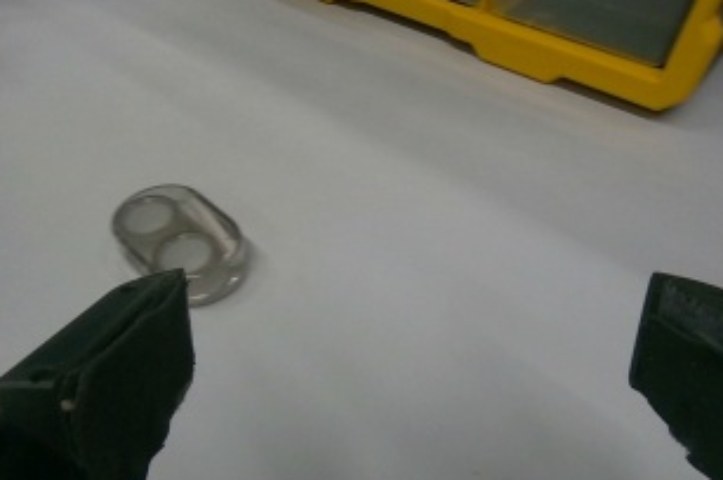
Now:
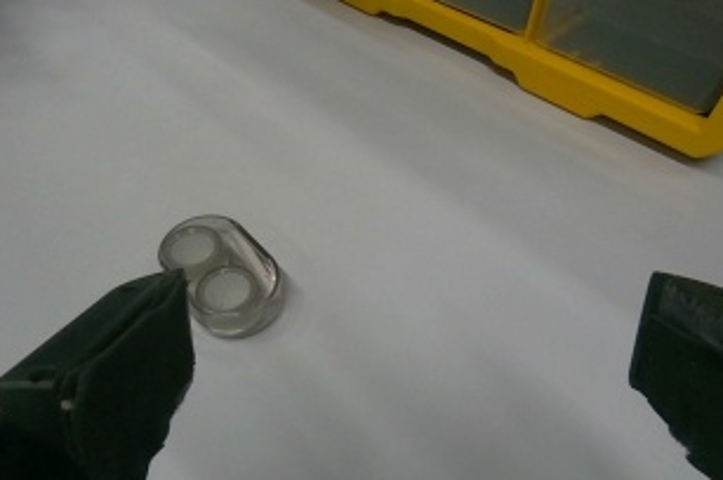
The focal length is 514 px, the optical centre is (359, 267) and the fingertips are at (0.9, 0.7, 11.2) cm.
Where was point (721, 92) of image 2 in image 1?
[675, 40]
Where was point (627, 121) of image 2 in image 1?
[588, 80]
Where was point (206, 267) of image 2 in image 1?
[164, 233]
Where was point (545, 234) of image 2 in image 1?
[515, 190]
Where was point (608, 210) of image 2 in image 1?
[577, 165]
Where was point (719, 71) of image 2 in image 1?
[670, 28]
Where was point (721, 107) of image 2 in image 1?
[676, 55]
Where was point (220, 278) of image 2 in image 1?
[180, 243]
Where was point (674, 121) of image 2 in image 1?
[633, 74]
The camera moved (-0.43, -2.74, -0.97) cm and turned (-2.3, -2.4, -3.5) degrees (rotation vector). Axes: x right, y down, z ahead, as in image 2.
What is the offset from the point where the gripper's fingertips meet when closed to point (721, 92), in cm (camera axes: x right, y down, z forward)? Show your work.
Same point in image 1: (675, 40)
Lens distortion: small
Corrected for the turn = (675, 40) rotated by (2.3, 2.4, 3.5) degrees = (726, 30)
Shift in y = 30 - 92 = -62 px
Pixels from centre = 30 - 267 = -237 px
Depth = (focal length * move down - pixels from centre * move ahead) / shift = (514 * (-2.74) - (-237) * (-0.97)) / (-62) = (-1408.36 - 229.89) / (-62) = -1638.25 / (-62) = 26.4 cm
Right of the camera ≈ 18.8 cm
Down from the camera ≈ -9.1 cm
From the fingertips = (right, down, depth) - fingertips = (18.8, -9.1, 26.4) - (0.9, 0.7, 11.2) = (17.9, -9.8, 15.2) cm
Between the fingers? no
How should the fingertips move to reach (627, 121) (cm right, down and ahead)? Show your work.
Same point in image 1: (588, 80)
Lens distortion: small
Corrected for the turn = (588, 80) rotated by (2.3, 2.4, 3.5) degrees = (630, 68)
Shift in y = 68 - 121 = -53 px
Pixels from centre = 68 - 267 = -199 px
Depth = (focal length * move down - pixels from centre * move ahead) / shift = (514 * (-2.74) - (-199) * (-0.97)) / (-53) = (-1408.36 - 193.03) / (-53) = -1601.39 / (-53) = 30.2 cm
Right of the camera ≈ 15.9 cm
Down from the camera ≈ -8.7 cm
From the fingertips = (right, down, depth) - fingertips = (15.9, -8.7, 30.2) - (0.9, 0.7, 11.2) = (15.0, -9.4, 19.0) cm
Between the fingers? no
